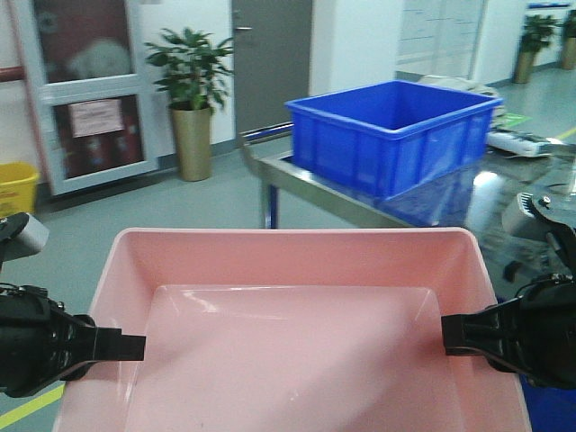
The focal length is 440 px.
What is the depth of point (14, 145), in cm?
272.9
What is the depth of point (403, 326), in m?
0.448
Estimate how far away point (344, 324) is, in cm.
44.9
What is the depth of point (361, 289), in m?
0.469
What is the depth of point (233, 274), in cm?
46.0
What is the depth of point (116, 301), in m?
0.389
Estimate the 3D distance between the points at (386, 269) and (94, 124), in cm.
283.5
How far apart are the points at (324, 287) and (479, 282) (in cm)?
15.7
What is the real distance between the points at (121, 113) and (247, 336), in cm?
278.6
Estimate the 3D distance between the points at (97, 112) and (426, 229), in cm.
288.1
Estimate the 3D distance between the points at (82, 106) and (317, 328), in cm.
277.3
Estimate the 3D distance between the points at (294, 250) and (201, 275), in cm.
10.8
